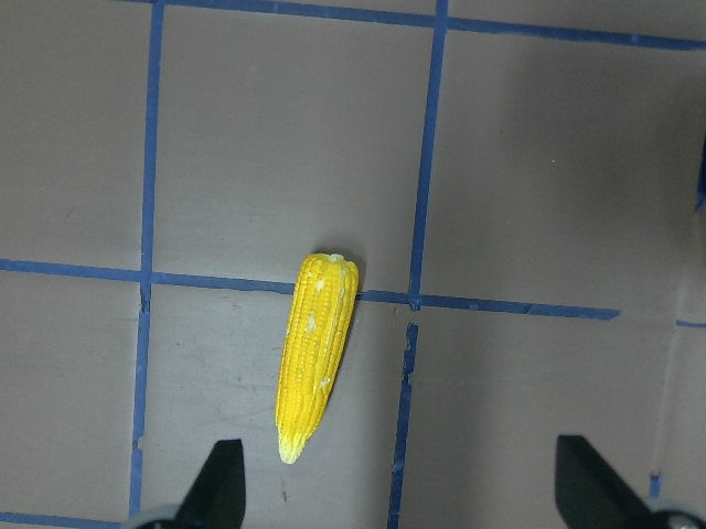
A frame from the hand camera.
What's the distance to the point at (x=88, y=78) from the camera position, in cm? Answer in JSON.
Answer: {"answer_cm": 43.9}
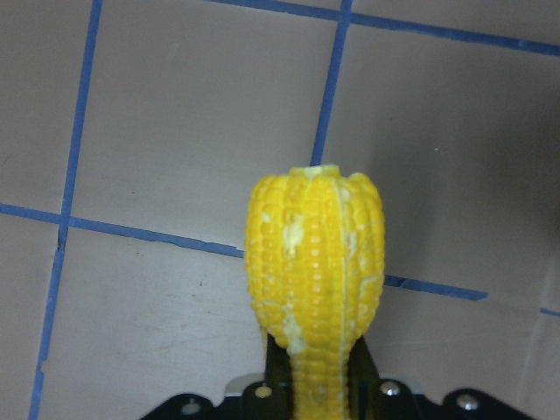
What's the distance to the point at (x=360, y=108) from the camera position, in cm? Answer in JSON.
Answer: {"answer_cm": 38.8}
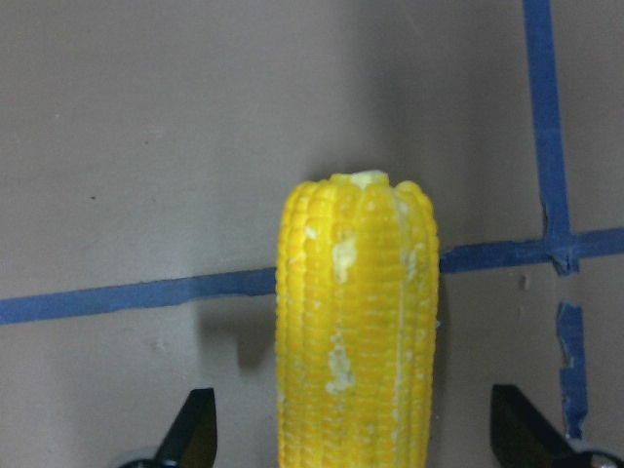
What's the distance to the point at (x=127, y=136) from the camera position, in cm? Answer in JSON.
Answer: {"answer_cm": 17.3}
